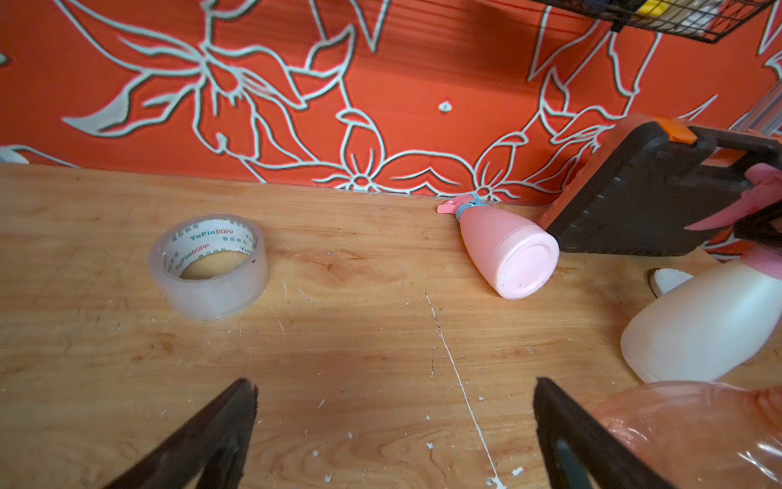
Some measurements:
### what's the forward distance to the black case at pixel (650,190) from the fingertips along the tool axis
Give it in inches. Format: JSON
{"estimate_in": 10.1}

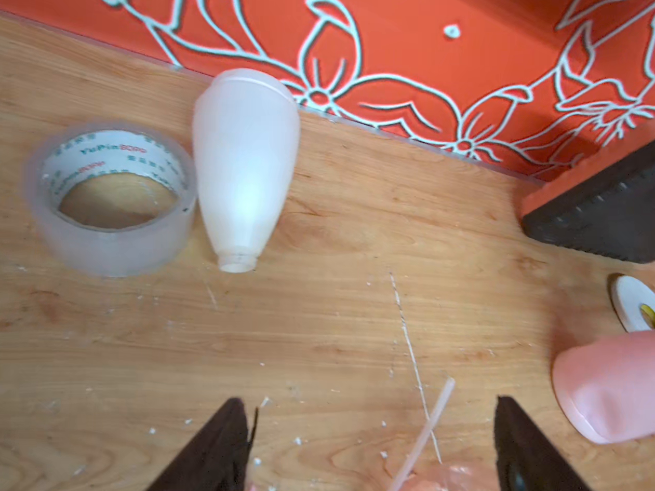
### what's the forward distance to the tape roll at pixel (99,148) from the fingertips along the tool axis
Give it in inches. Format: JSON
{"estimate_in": 7.2}

